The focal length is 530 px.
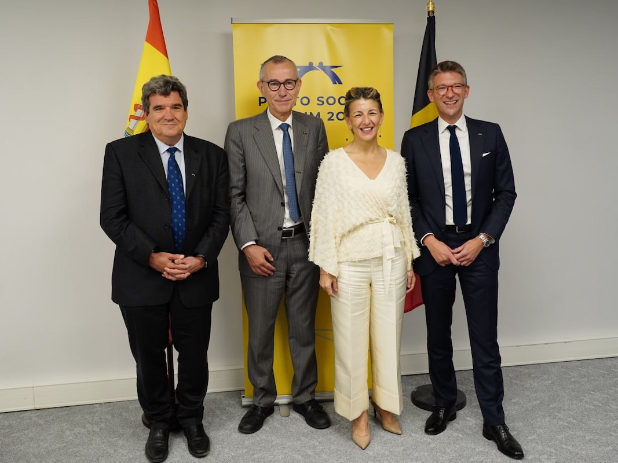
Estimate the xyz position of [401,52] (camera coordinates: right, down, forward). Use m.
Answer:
(0.64, -1.24, 3.70)

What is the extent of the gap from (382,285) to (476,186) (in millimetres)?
708

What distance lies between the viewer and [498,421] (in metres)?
2.83

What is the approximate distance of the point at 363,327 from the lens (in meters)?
2.80

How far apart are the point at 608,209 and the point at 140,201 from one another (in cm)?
345

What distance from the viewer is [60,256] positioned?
3.44 meters

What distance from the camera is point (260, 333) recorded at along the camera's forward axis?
3.04m

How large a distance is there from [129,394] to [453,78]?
2805 mm

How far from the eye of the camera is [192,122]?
352cm

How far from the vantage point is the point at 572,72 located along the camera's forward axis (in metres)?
3.93

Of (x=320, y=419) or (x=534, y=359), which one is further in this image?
(x=534, y=359)

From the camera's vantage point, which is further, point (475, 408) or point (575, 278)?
point (575, 278)

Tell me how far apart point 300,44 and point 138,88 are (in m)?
1.01

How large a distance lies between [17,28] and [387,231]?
102 inches

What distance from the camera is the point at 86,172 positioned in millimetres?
3406

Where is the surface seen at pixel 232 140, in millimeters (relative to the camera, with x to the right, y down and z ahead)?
(-422, -503, 2925)

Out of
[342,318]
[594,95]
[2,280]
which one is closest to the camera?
[342,318]

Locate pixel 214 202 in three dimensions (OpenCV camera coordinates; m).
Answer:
(-0.50, -0.15, 2.81)

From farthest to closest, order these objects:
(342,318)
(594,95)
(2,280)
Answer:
(594,95)
(2,280)
(342,318)

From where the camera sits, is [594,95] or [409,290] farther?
[594,95]

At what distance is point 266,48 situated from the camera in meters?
3.22

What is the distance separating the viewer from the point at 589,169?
403 cm

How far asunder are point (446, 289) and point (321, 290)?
0.82 m
